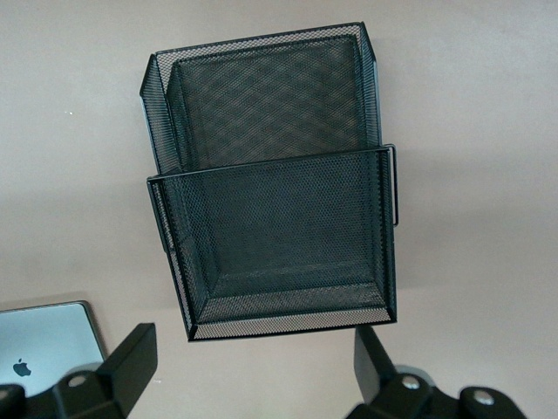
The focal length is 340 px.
deeper object, the spot at pixel (x=505, y=278) vs the spot at pixel (x=398, y=75): spot at pixel (x=505, y=278)
point-to-point distance the shut grey laptop at (x=42, y=345)–the spot at pixel (x=321, y=62) (m): 0.651
